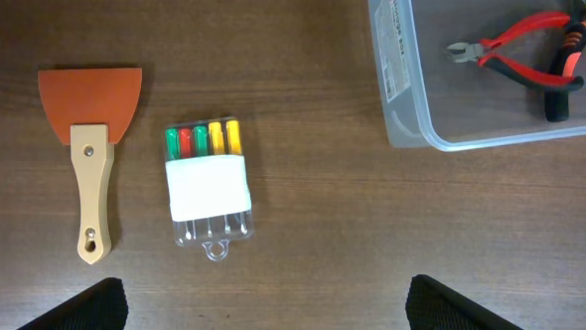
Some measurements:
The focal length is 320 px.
need to line up on the matt orange blade, how much each way
Answer in cm. Reply in plain English.

16.8 centimeters left and 1.1 centimeters up to line up with the matt orange blade.

Measure the sideways offset of the wooden handle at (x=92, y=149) from the jaws. Answer in cm. Reply in plain English.

16.3 centimeters left, roughly.

What lateral correction lines the TCP up with the container at (x=210, y=195)? Answer in cm. Reply in plain English.

5.1 centimeters left.

